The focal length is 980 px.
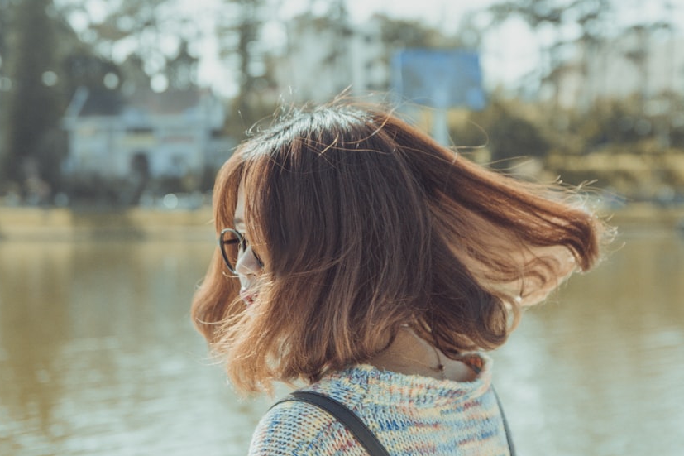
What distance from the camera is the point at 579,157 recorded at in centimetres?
4032

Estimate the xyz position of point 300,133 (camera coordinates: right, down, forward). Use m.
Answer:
(-0.05, -0.11, 1.11)

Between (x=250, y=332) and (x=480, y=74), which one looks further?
(x=480, y=74)

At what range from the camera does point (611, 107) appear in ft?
136

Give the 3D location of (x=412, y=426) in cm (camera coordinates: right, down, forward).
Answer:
(7, 21, 103)

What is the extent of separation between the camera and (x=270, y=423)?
94cm

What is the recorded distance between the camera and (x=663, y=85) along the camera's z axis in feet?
155

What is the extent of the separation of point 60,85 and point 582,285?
35594 millimetres

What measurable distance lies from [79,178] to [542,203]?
130 ft

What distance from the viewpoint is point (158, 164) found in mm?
48123

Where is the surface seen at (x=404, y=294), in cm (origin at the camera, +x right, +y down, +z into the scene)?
(7, 7, 107)

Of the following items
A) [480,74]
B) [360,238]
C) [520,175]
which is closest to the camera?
[360,238]

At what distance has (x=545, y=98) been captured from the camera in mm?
44662

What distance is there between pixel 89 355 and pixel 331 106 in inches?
389

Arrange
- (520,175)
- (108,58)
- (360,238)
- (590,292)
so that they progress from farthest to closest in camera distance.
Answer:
(108,58) → (590,292) → (520,175) → (360,238)

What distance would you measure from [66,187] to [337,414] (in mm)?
40738

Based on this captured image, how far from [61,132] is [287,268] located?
4444 cm

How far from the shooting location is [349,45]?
44591 mm

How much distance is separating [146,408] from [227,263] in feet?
23.0

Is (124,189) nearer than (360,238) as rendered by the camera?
No

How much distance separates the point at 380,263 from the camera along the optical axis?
105 cm

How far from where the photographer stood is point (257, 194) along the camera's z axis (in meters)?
1.08

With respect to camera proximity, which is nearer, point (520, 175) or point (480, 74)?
point (520, 175)
